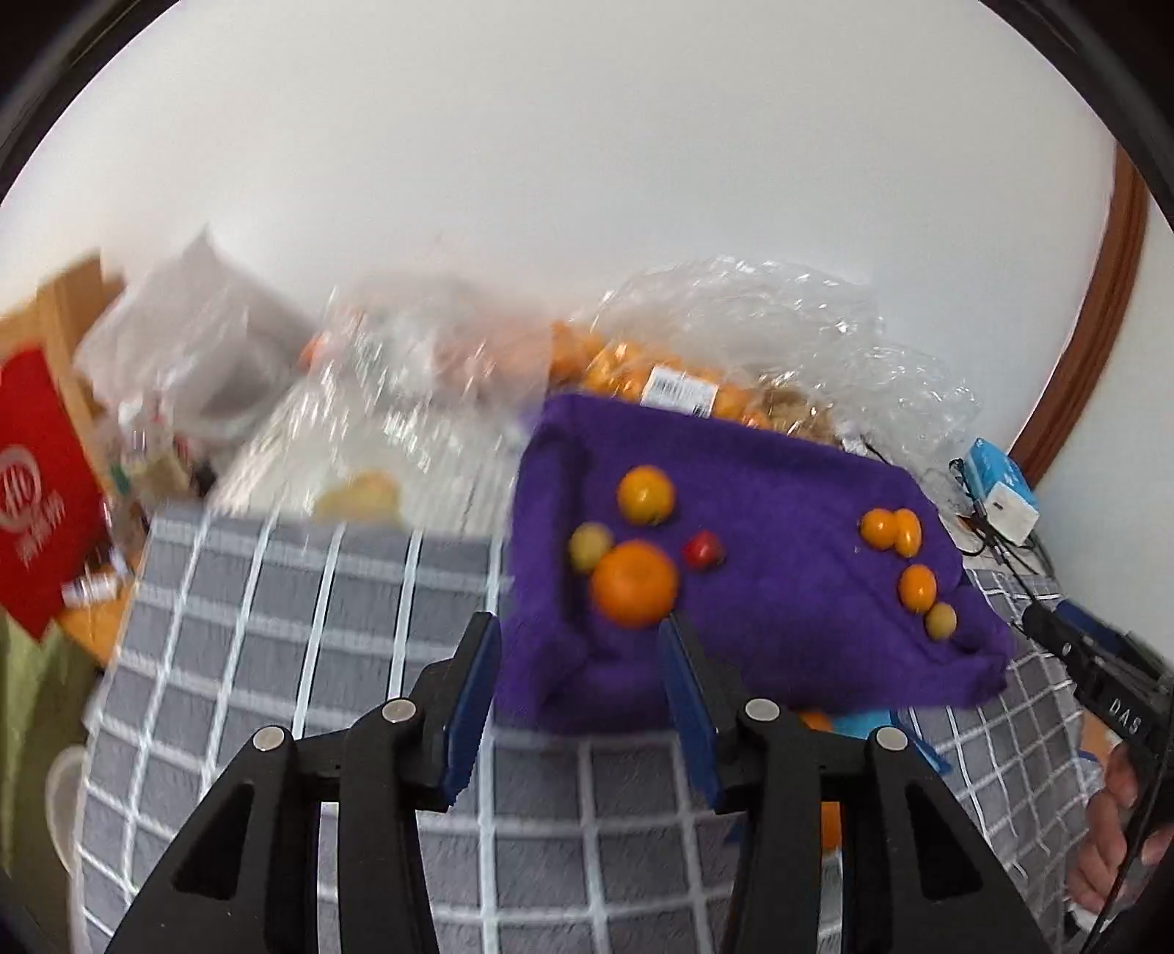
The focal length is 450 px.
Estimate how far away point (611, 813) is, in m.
0.156
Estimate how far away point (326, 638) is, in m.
0.181
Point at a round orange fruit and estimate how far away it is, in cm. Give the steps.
Position in the image: (633, 581)
Opposite edges: (605, 615), (665, 555)
Size in the image = √((665 - 605)² + (615 - 555)²) = 85 px
Actual size ≈ 4.1 cm
Distance = focal length × actual size / size in the image = 450 × 4.1 / 85 = 21.7 cm
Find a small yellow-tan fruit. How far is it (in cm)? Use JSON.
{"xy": [593, 541], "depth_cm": 22.5}
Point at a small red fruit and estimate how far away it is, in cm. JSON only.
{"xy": [703, 551], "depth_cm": 24.1}
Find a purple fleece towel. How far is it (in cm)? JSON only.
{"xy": [800, 604], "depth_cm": 24.8}
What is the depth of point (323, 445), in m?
0.241
